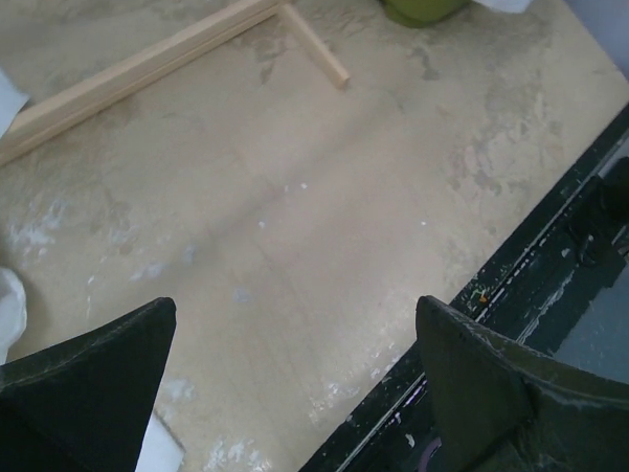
- Find the depth of the point at (82, 374). Measure in inches. Just the number.
= 3.5
- Determine whether the point at (170, 6) is positioned farther from the camera than the point at (54, 158). True or false?
= True
- Calculate the distance from the point at (215, 177) to the point at (21, 55). Measure in inches. Just the number.
= 9.3
